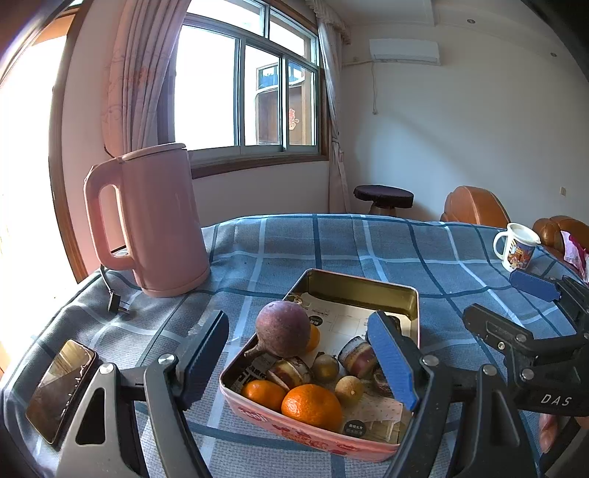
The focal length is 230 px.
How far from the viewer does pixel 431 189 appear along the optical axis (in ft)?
7.017

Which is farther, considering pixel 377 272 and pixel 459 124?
pixel 459 124

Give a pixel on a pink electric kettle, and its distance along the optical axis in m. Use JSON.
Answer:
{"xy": [154, 220], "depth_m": 0.275}

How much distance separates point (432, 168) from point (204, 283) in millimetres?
2561

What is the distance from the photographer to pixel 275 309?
0.582 feet

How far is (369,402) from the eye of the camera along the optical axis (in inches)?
6.60

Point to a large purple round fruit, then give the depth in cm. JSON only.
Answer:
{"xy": [282, 328], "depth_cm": 16.9}

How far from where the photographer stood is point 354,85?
6.792 feet

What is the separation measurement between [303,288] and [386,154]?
2.511 metres

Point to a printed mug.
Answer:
(517,249)

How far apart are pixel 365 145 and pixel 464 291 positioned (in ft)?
8.174

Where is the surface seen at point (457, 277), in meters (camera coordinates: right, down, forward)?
(0.303, 0.044, 0.348)

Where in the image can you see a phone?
[61, 382]

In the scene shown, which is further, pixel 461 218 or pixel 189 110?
pixel 461 218

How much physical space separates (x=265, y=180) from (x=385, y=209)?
3.991ft

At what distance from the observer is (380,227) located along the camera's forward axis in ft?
1.459

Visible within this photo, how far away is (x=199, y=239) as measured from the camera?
0.355m

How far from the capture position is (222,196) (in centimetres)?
127.7

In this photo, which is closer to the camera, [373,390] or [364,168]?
[373,390]

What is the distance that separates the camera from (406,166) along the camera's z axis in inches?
86.60

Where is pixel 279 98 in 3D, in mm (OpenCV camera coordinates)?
(-144, -1310, 1587)

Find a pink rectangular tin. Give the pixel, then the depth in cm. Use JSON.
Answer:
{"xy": [382, 290], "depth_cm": 27.4}
